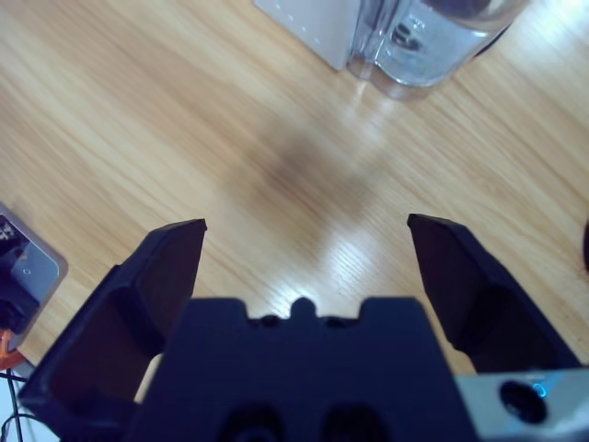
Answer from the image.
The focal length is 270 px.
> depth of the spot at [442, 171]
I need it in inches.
8.6 inches
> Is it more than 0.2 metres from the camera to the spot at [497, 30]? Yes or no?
No
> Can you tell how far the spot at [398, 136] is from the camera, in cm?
21.8 centimetres
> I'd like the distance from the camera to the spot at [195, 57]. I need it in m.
0.217 metres
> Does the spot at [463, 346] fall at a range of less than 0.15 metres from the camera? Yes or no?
Yes
